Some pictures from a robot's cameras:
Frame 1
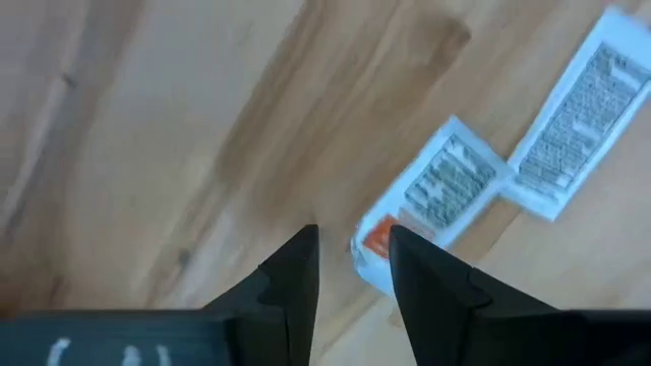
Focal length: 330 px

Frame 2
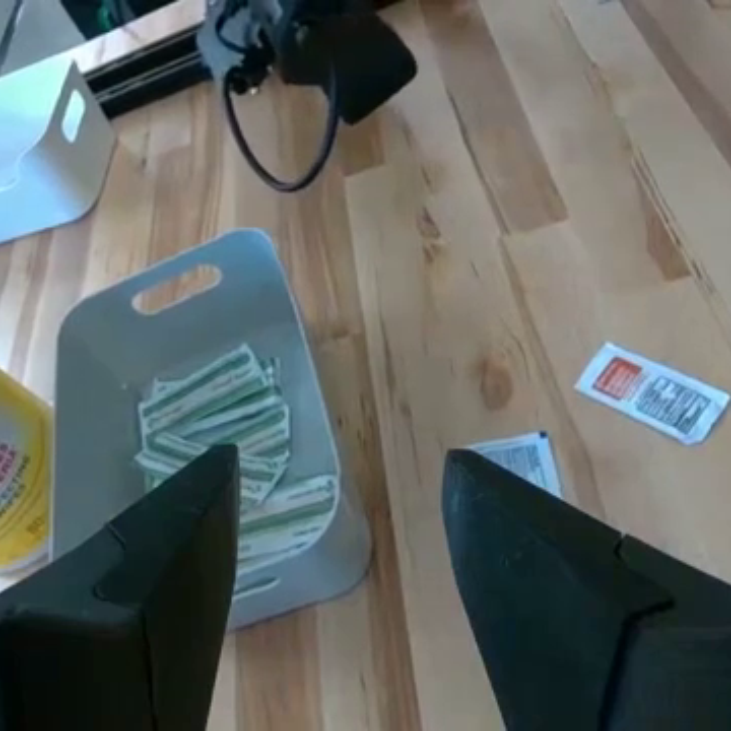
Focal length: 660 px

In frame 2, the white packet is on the right.
